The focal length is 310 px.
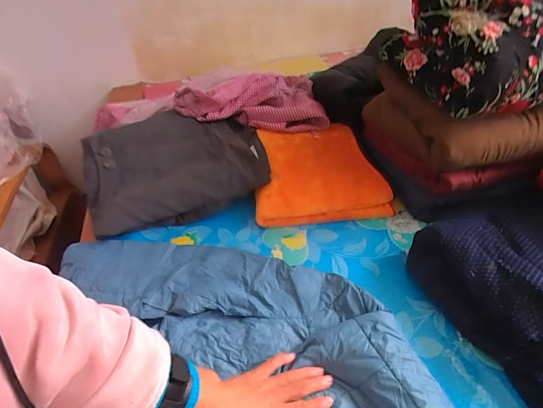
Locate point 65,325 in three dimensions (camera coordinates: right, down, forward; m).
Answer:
(-0.179, 0.106, 0.272)

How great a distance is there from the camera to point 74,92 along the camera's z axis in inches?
50.36

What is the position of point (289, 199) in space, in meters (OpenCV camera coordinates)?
(0.038, -0.011, 0.677)

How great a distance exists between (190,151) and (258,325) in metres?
0.473

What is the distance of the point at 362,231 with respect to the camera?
25.70 inches

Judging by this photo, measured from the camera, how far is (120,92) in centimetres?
122.3

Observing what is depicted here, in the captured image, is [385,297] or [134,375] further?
[385,297]

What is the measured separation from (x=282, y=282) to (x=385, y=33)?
28.72 inches

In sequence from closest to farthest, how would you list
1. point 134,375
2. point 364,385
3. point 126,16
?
1. point 134,375
2. point 364,385
3. point 126,16

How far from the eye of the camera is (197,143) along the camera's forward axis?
812mm

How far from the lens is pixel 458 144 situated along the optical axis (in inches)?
21.18

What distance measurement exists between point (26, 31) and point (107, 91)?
37.6 cm

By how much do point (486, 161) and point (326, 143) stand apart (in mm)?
345

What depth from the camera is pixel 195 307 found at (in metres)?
0.505

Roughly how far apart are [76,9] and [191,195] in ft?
3.380

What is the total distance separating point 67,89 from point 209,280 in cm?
117.4

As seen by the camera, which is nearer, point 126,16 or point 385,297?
point 385,297

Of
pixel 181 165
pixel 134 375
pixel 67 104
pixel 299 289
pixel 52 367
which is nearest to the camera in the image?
pixel 52 367

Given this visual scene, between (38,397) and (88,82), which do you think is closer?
(38,397)

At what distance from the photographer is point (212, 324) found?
520 millimetres

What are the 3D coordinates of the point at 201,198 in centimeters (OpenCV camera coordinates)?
(-14.8, -1.1, 65.9)

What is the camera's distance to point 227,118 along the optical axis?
0.862 m

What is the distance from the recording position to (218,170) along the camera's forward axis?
27.91 inches
